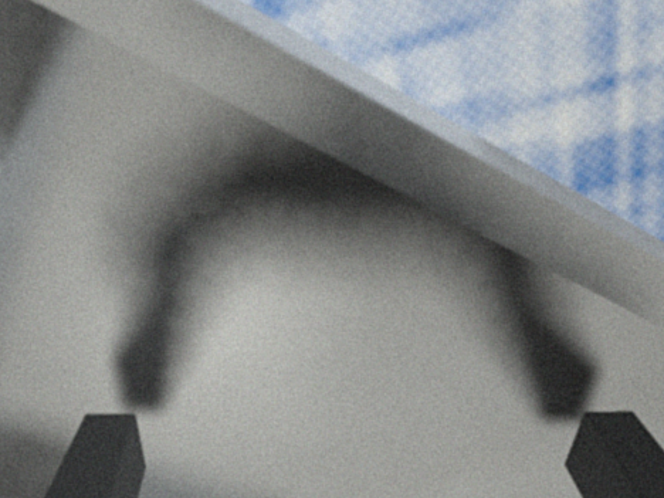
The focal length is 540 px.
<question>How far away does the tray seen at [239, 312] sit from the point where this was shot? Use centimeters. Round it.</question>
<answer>approx. 10 cm</answer>
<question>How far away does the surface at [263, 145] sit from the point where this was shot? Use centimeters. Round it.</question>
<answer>approx. 8 cm</answer>
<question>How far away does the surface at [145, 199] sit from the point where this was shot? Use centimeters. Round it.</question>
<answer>approx. 9 cm</answer>
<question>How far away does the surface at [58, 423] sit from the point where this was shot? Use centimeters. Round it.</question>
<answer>approx. 11 cm</answer>
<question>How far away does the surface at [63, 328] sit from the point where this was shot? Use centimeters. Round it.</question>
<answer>approx. 10 cm</answer>
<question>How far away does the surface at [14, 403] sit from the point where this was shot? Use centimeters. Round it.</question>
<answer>approx. 10 cm</answer>
